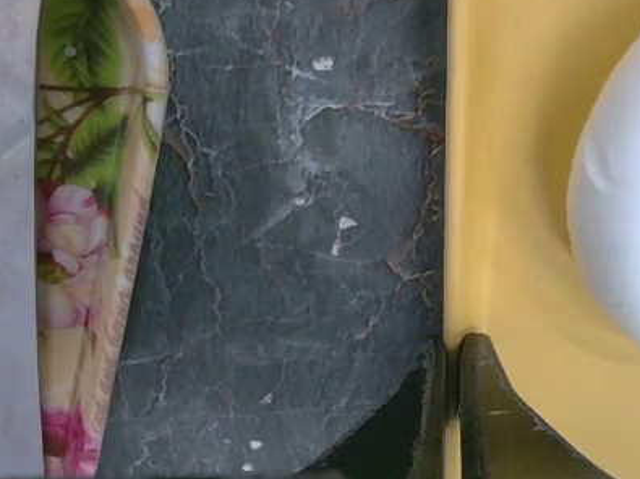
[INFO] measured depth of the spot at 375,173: 0.14 m
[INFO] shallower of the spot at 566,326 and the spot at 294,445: The spot at 566,326
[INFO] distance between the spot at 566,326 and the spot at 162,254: 0.09 m
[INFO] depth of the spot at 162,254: 0.15 m
